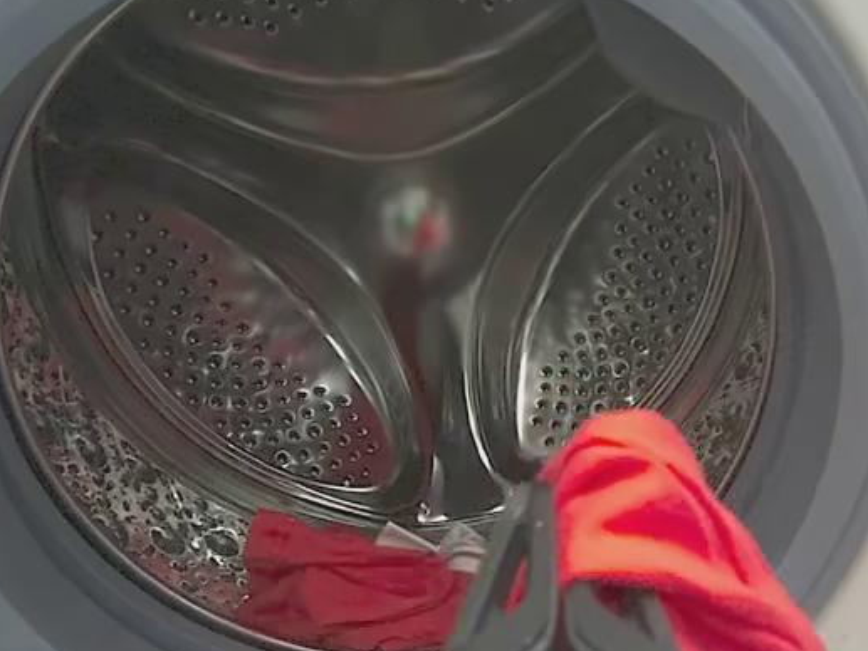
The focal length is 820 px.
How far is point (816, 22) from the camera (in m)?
0.210
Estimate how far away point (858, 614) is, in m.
0.297
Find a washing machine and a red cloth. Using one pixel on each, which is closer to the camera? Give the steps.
Washing machine: at (140, 146), depth ≈ 51.1 cm
Red cloth: at (350, 594), depth ≈ 36.2 cm
Comparison: 36.2 < 51.1
Answer: red cloth
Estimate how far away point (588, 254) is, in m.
0.572
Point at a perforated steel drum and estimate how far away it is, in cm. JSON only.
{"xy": [380, 247], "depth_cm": 55.6}
